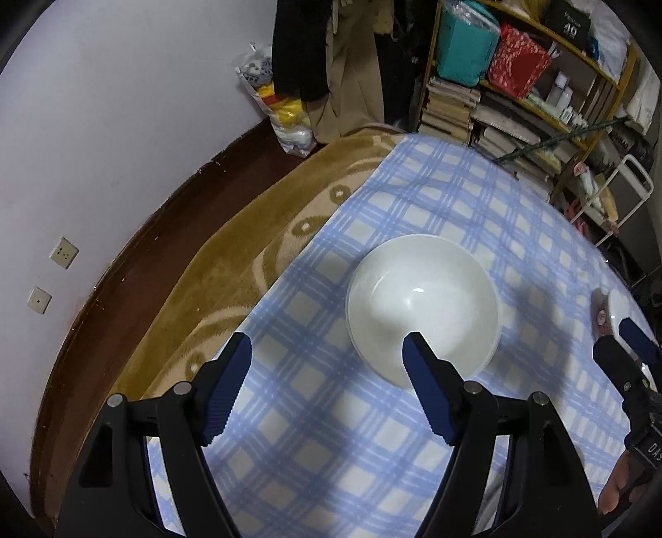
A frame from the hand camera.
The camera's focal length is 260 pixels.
whats closer to the camera the spot at (494, 165) or the spot at (320, 221)
the spot at (320, 221)
which is nearer, the large white ceramic bowl at pixel (421, 301) or the blue-checked worktop at pixel (435, 215)
the large white ceramic bowl
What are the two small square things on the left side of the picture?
Wall sockets
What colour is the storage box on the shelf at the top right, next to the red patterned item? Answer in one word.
Teal
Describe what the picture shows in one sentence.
Black gripper jaws reach towards a white bowl on a blue and white checked cloth, with a brown patterned blanket beside it and a cluttered shelf behind.
Which is the far one, the spot at (282, 68) or the spot at (286, 149)?
the spot at (286, 149)
